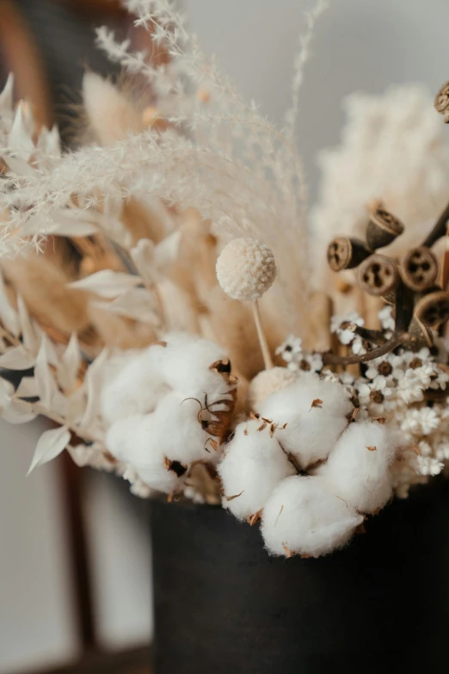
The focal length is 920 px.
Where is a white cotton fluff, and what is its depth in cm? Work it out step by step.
Pixel: (164, 376)
Edges: (101, 398), (224, 355)
Size in the image = √((224 - 101)² + (398 - 355)²) = 130 px
Actual size ≈ 6.2 cm
Distance = focal length · actual size / size in the image = 920 · 6.2 / 130 = 43.9 cm
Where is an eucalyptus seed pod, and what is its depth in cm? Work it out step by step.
Pixel: (347, 253)
Edges: (328, 258), (367, 248)
Size in the image = √((367 - 328)² + (258 - 248)²) = 40 px
Actual size ≈ 1.9 cm
Distance = focal length · actual size / size in the image = 920 · 1.9 / 40 = 43.7 cm
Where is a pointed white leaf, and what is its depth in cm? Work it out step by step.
Pixel: (94, 388)
Edges: (87, 427), (103, 349)
Size in the image = √((103 - 87)² + (427 - 349)²) = 80 px
Actual size ≈ 4.0 cm
Distance = focal length · actual size / size in the image = 920 · 4.0 / 80 = 46.0 cm
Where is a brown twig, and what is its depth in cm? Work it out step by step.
Pixel: (366, 355)
Edges: (324, 364), (408, 337)
Size in the image = √((408 - 324)² + (364 - 337)²) = 88 px
Actual size ≈ 4.0 cm
Distance = focal length · actual size / size in the image = 920 · 4.0 / 88 = 41.8 cm
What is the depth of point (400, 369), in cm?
43.1
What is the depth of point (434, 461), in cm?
41.6
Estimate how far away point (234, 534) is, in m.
0.43
